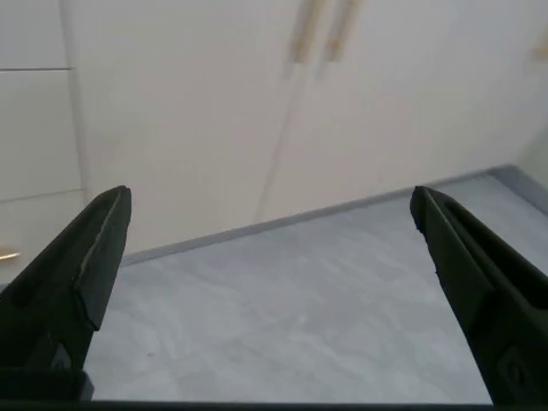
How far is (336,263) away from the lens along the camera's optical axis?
3.793ft

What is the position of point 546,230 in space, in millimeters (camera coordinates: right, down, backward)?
(1096, 99, -1587)

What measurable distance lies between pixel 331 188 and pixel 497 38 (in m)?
0.58

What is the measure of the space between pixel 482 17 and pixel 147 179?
2.845ft

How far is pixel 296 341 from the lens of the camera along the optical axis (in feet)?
3.10

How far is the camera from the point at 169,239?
937 millimetres

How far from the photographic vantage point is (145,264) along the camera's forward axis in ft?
3.19

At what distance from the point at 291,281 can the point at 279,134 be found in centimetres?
42.9

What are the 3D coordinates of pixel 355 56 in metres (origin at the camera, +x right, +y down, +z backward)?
(0.171, -0.317, -0.805)

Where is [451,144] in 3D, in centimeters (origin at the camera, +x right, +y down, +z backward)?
(60.9, -21.1, -133.3)

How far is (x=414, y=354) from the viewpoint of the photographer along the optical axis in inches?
40.34

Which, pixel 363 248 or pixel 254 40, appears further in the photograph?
pixel 363 248

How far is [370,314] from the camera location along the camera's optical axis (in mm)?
1068

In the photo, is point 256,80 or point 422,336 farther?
point 422,336

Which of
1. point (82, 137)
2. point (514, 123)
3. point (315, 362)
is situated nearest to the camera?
point (82, 137)

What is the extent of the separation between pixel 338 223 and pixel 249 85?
0.68 m

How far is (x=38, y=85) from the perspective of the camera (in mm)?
519

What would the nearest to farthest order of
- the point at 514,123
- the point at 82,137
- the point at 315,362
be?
the point at 82,137 < the point at 315,362 < the point at 514,123

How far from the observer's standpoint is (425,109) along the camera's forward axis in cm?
109.1

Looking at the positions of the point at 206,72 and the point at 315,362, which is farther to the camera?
the point at 315,362

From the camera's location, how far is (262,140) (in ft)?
2.81

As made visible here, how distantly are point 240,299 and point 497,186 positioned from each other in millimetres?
1331

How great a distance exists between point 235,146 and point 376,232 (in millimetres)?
674
